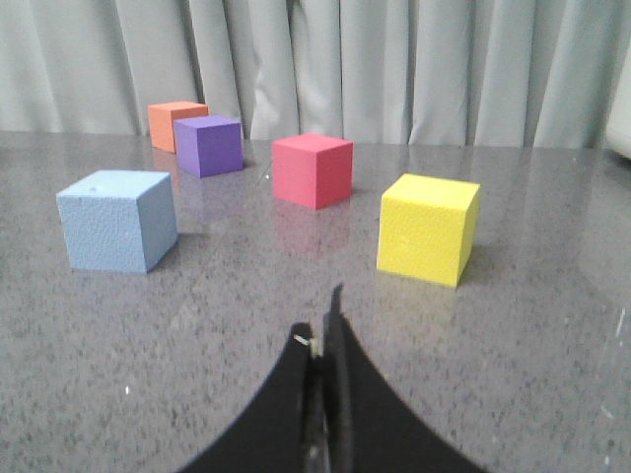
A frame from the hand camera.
Tell the distance of the fingers tips to the yellow foam cube @ (428,221). Answer: 24cm.
Is the red foam cube @ (312,165) within a radius of 20cm around the gripper fingertips? Answer: No.
